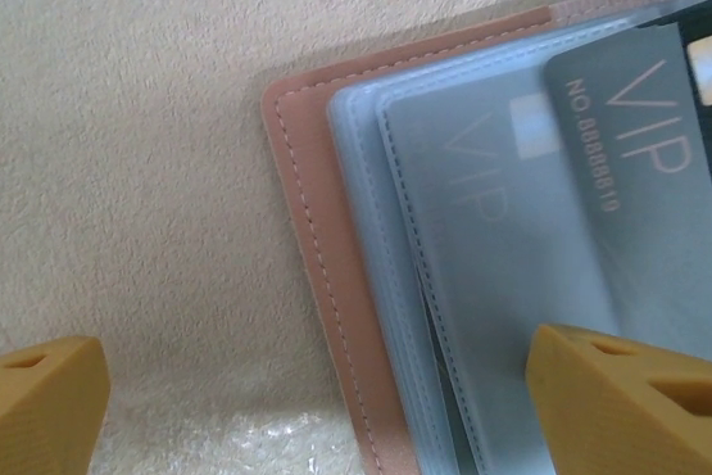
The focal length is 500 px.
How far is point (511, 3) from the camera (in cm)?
9.9
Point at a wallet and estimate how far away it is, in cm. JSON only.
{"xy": [485, 177], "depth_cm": 8.9}
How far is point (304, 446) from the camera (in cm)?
10.4
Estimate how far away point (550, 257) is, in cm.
9.1
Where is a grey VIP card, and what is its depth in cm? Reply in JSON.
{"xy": [618, 89], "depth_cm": 8.9}
